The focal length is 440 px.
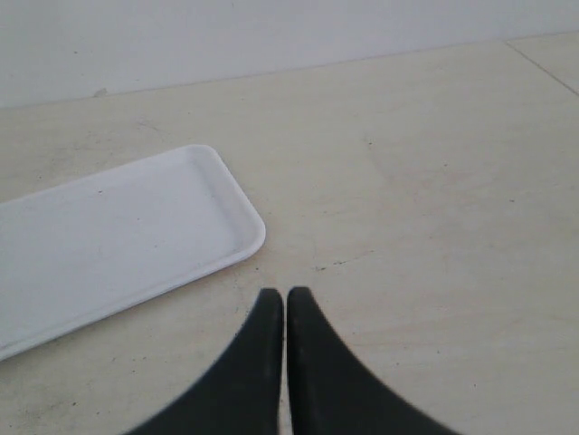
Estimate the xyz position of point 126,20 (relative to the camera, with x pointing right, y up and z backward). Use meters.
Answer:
(-0.211, 0.233, -0.588)

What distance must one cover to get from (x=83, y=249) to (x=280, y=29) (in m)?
0.39

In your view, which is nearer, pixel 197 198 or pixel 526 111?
pixel 197 198

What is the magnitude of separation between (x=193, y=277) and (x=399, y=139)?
0.26m

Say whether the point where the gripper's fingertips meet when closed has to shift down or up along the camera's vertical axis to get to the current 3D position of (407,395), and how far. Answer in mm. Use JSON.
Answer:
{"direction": "down", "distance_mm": 82}

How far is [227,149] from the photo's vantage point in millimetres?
492

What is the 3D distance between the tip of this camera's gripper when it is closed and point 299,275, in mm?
221

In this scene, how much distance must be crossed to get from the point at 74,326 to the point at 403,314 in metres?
0.23

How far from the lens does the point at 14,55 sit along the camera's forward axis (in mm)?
607

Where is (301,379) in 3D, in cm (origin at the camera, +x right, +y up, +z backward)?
(0.2, -3.0, -7.6)

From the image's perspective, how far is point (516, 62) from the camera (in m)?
0.58

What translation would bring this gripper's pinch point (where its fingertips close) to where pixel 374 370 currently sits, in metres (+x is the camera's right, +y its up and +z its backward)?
(0.054, -0.072, -0.154)

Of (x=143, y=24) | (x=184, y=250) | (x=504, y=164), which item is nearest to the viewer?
(x=184, y=250)

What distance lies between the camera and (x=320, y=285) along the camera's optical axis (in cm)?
32.9

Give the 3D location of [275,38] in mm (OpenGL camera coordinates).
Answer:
(-17, 221, -616)

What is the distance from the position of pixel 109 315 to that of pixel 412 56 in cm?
52.0

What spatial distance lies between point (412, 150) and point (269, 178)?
147 mm

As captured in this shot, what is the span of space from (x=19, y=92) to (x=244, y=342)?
0.69 meters

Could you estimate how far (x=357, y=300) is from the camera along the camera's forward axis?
31.5cm

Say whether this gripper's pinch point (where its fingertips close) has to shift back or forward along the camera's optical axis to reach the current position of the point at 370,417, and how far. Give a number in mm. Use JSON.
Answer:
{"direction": "back", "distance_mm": 58}

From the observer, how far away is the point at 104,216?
0.42 metres

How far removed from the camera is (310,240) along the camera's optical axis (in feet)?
1.20

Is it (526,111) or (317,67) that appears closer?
(526,111)

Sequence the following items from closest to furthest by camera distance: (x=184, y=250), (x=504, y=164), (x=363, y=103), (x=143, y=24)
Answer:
(x=184, y=250) < (x=504, y=164) < (x=363, y=103) < (x=143, y=24)

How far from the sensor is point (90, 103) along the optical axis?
630mm

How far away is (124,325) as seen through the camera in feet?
1.05

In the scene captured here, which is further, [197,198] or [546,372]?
[197,198]
